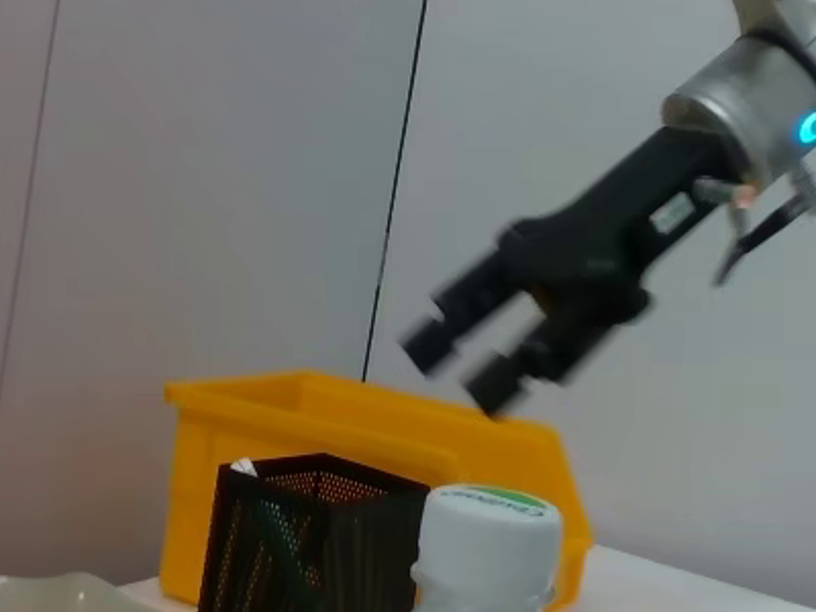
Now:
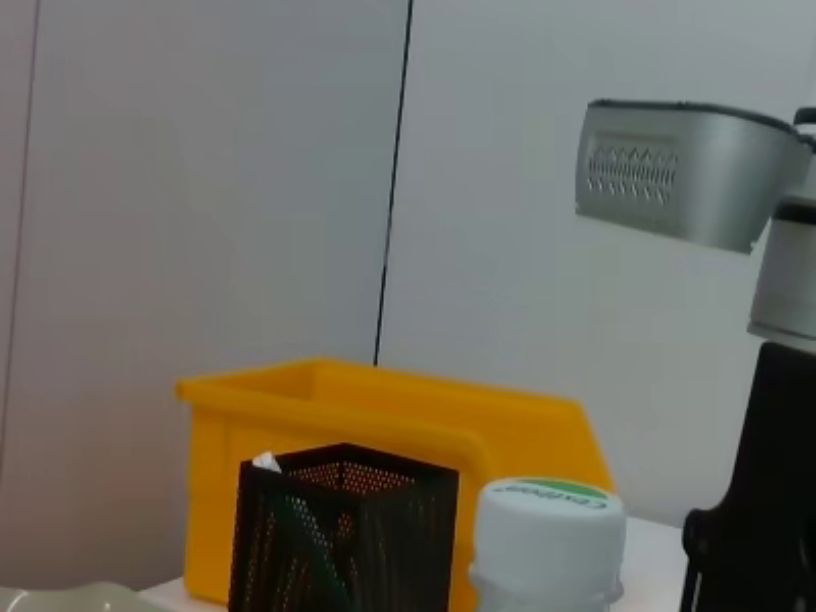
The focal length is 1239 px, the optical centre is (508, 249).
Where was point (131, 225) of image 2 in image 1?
[132, 230]
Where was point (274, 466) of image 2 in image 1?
[251, 471]
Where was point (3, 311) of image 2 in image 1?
[2, 305]
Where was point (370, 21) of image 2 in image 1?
[379, 46]
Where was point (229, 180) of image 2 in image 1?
[231, 192]
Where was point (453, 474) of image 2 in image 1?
[425, 489]
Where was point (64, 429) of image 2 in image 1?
[53, 424]
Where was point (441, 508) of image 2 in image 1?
[410, 521]
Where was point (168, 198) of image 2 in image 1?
[170, 206]
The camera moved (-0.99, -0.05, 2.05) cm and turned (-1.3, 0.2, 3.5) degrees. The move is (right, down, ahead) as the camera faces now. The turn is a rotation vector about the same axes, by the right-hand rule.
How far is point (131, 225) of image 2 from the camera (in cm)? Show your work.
Same point in image 1: (132, 230)
Lens distortion: small
Corrected for the turn = (132, 230) rotated by (1.3, -0.2, -3.5) degrees = (126, 225)
Parallax in x = 126 - 131 = -5 px, too small to triangulate
Depth by eye ~ 72.0 cm
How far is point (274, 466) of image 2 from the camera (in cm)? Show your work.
Same point in image 1: (251, 471)
Lens distortion: small
Corrected for the turn = (251, 471) rotated by (1.3, -0.2, -3.5) degrees = (261, 458)
Parallax in x = 261 - 274 = -13 px
Pixels from centre = 261 - 508 = -247 px
Depth = (focal length * move right - pixels from centre * move ahead) / parallax = (1239 * (-0.99) - (-247) * 2.05) / (-13) = (-1226.61 - (-506.35)) / (-13) = -720.26 / (-13) = 55.4 cm
